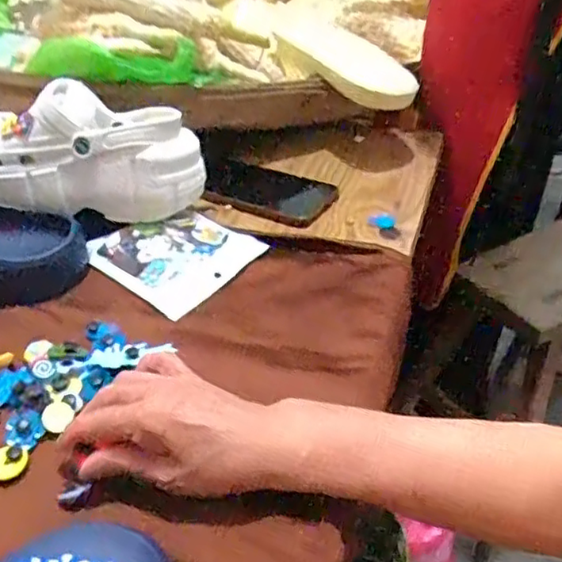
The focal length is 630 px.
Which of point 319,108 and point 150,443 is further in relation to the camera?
point 319,108

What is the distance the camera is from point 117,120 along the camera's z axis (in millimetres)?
612

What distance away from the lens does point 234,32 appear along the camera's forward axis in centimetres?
69.6

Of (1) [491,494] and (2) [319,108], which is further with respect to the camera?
(2) [319,108]

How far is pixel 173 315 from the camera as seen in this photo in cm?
51.8

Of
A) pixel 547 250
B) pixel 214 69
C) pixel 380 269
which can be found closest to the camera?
pixel 380 269

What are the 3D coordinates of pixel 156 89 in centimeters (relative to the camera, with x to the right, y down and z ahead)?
(-13.1, -20.0, 66.0)

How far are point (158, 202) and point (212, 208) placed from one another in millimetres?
84

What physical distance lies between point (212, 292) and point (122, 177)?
5.38 inches

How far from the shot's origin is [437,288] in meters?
0.87

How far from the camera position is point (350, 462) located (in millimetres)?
357

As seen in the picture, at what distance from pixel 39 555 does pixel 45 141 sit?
39.5 cm

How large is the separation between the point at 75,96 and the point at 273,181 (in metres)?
0.22

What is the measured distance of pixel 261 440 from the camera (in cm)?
35.5

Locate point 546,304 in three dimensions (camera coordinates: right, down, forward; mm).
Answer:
(347, 31, 830)

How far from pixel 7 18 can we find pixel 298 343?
34.88 inches

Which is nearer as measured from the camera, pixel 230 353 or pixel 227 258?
pixel 230 353

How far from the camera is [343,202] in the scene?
2.101ft

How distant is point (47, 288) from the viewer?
535mm

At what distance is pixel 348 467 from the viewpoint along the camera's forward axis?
1.173 feet

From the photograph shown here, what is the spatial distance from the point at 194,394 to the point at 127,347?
0.11 meters

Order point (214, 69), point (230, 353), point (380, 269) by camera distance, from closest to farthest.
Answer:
point (230, 353) < point (380, 269) < point (214, 69)

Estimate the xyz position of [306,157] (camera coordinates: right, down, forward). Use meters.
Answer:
(0.029, -0.140, 0.718)
